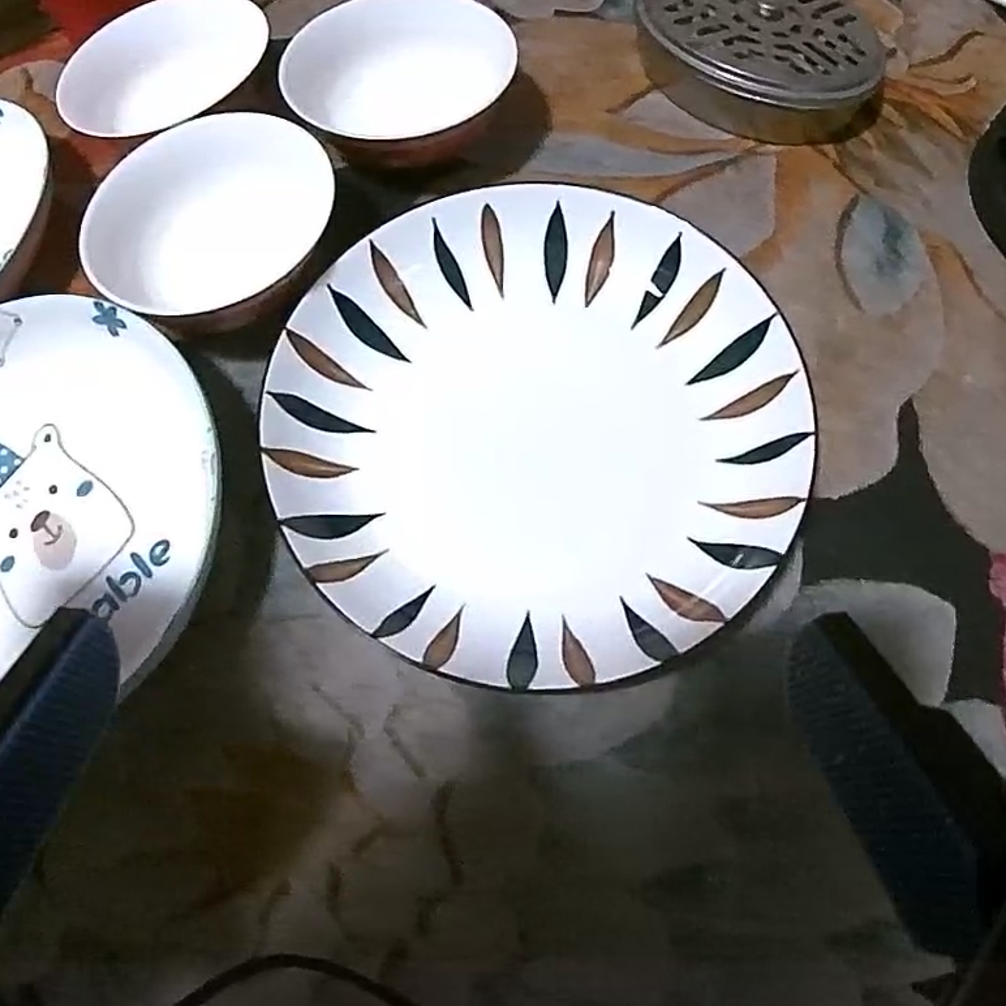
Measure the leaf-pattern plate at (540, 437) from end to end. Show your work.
True size ≈ 20.0 cm
Edges: (260, 452), (815, 424)
Size in pixels = √((815 − 260)² + (452 − 424)²) = 556 px
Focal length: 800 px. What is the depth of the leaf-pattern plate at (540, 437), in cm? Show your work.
Distance from the camera = focal length × true size / size in pixels = 800 × 20.0 / 556 = 28.8 cm
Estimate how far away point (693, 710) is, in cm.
25.3
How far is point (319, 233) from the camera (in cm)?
29.7
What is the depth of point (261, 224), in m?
0.34
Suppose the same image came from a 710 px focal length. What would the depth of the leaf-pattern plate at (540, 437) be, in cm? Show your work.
Distance from the camera = focal length × true size / size in pixels = 710 × 20.0 / 556 = 25.5 cm
